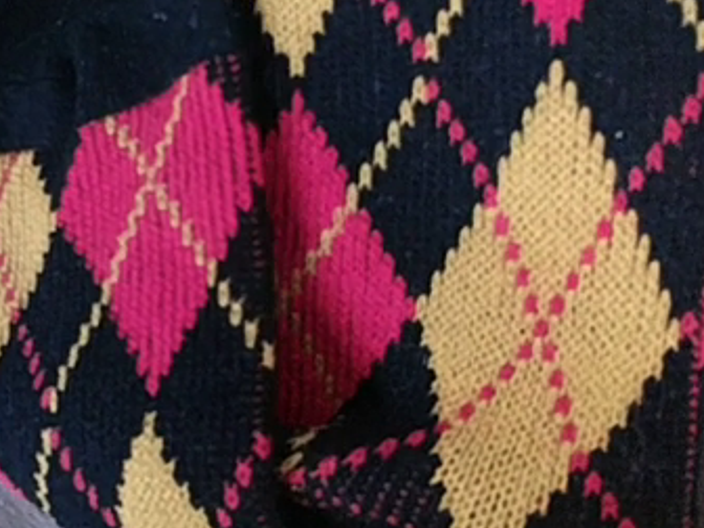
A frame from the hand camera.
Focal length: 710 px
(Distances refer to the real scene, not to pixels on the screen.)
1. What is the distance between the spot at column 244, row 170 and the spot at column 508, row 3, measured point to point?
4.0 centimeters
2. Which is nearer to us in this shot, the spot at column 17, row 269 or the spot at column 564, row 218?
The spot at column 564, row 218
3. What's the distance from my viewpoint to the spot at column 529, row 430?
8.0 centimeters
4. Is the spot at column 269, row 302 more distant from the camera than 7 centimeters? Return a boolean.
True
5. how far away is the spot at column 244, row 170 from the camera in this shot
9.1 centimeters
6. depth of the spot at column 508, row 3
8.3 centimeters
7. Where along the depth axis is the spot at column 166, row 292, counting from the camera?
9.3 centimeters
8. For the log: distance between the spot at column 17, row 269 and the spot at column 269, row 302?
4.3 centimeters
